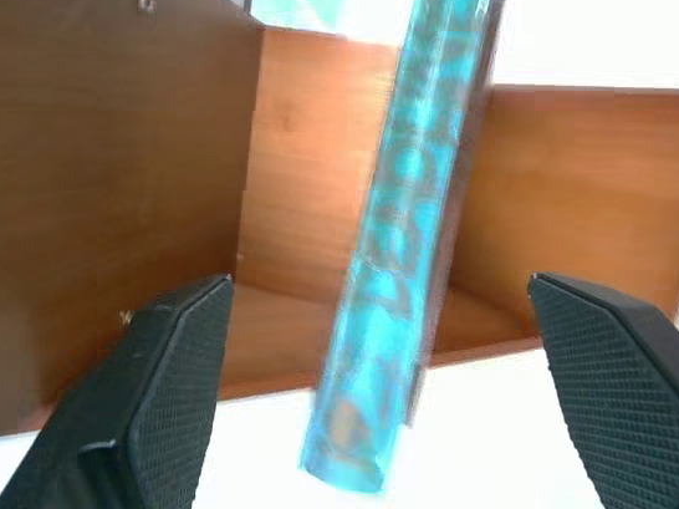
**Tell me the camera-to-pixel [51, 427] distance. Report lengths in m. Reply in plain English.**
Depth: 0.06 meters.

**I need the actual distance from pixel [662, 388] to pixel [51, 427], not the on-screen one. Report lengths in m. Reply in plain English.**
About 0.08 meters.

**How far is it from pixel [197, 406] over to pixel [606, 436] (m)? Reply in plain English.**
0.07 meters

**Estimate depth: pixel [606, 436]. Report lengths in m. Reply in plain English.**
Roughly 0.08 meters from the viewpoint.

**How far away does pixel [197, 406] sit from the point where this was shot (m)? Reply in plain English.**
Approximately 0.08 meters.

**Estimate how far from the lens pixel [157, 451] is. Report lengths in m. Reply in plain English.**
0.06 meters, roughly.

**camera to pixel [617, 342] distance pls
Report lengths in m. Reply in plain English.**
0.07 meters or so.

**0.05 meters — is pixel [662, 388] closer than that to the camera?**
no

